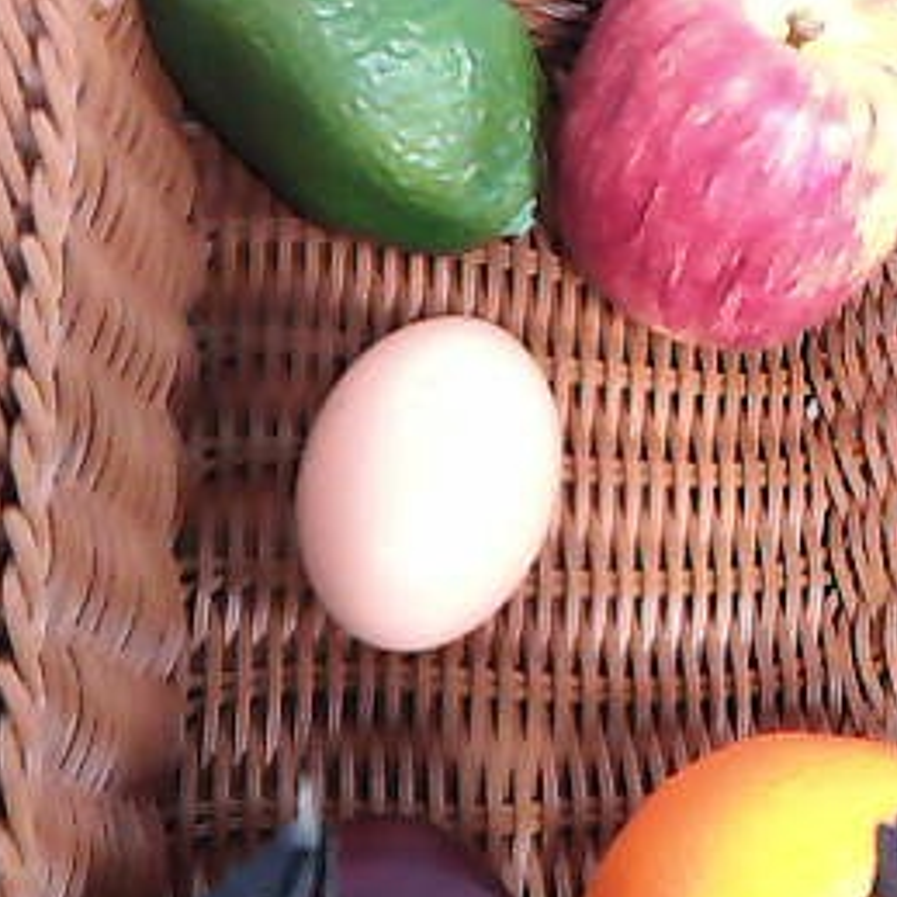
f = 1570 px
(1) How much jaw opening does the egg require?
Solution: About 4.5 centimeters.
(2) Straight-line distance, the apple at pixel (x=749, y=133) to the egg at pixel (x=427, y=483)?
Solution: About 8.2 centimeters.
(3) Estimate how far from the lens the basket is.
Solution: About 24.1 centimeters.
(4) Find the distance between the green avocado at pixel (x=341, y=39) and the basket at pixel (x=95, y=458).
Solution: About 8.4 centimeters.
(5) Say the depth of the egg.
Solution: About 25.6 centimeters.
